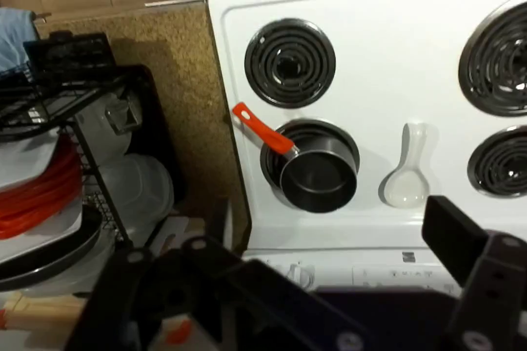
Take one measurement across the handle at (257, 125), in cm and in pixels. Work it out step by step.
True size ≈ 16.9 cm
Endpoints: (233, 107), (289, 150)
Apparent size = √((289 - 233)² + (150 - 107)²) = 71 px
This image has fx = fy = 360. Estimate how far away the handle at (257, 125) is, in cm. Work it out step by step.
Distance = focal length · true size / apparent size = 360 · 16.9 / 71 = 85.7 cm
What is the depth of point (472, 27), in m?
0.74
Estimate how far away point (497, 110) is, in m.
0.81
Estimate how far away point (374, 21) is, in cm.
76.0
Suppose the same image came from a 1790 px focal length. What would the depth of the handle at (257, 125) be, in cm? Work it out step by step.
Distance = focal length · true size / apparent size = 1790 · 16.9 / 71 = 426.1 cm
